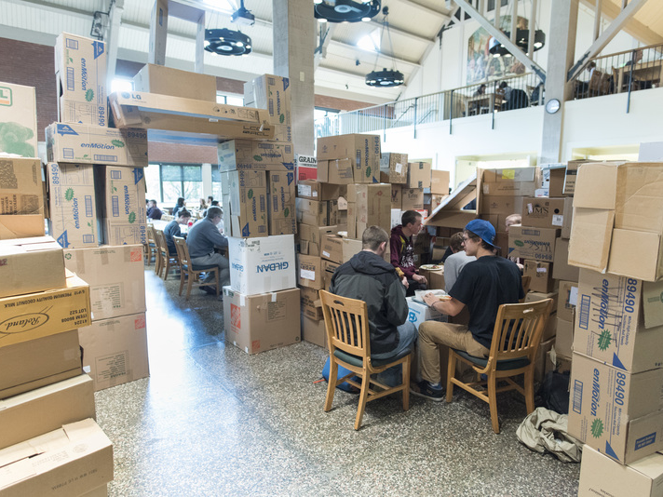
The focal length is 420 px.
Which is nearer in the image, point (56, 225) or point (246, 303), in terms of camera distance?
point (56, 225)

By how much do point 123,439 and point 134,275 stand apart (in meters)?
1.18

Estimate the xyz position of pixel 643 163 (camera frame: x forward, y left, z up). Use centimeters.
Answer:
(138, -105, 29)

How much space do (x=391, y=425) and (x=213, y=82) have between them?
115 inches

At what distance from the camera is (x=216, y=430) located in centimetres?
250

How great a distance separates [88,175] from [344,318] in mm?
2063

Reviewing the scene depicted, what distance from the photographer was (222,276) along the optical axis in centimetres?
564

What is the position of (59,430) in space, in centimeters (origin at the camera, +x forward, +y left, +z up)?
(165, 107, -72)

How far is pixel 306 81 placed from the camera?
15.3 ft

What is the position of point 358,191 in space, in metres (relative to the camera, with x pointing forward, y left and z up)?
(3.42, -0.23, 0.47)

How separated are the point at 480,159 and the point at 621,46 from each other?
15.3 feet

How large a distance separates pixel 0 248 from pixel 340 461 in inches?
72.6

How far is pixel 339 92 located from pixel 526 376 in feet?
49.3

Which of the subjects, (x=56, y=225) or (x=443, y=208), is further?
(x=443, y=208)

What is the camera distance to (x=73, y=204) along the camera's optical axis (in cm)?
291

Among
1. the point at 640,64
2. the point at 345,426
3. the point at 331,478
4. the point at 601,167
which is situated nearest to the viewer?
the point at 601,167

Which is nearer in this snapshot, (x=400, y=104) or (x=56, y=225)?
(x=56, y=225)

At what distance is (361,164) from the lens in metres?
3.76

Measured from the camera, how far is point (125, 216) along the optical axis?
10.2 ft

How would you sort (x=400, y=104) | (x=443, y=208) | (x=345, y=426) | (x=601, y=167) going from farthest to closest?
(x=400, y=104) → (x=443, y=208) → (x=345, y=426) → (x=601, y=167)

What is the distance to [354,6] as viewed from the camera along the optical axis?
4.63 m

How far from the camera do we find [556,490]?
1966mm

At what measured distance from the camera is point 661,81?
7.18 m
